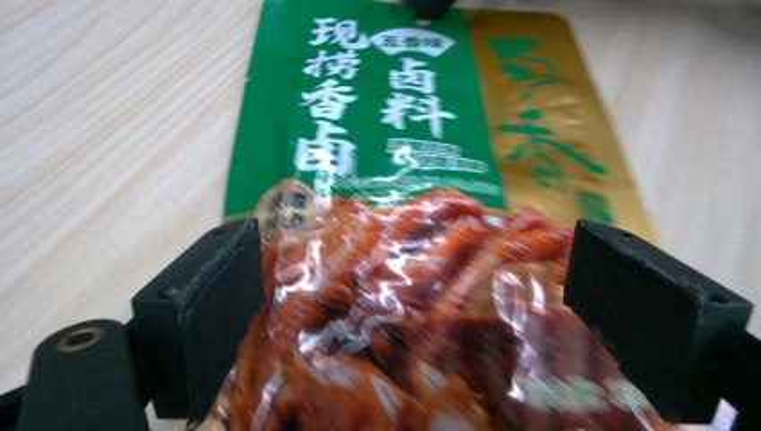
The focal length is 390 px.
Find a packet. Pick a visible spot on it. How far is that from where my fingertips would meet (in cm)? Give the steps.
Where the fingertips would meet: pixel (413, 241), depth ≈ 11.4 cm
Packet: pixel (426, 153), depth ≈ 14.6 cm
Forward = object depth - fingertip depth = 14.6 - 11.4 = 3.2 cm
Right of the fingertips ≈ 0.8 cm
Down from the fingertips ≈ -3.1 cm
Straight-line distance = √(forward² + right² + down²) = √(3.2² + 0.8² + (-3.1)²) = 4.5 cm
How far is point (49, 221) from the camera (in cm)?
13.9
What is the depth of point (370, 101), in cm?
16.1
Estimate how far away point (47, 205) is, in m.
0.142
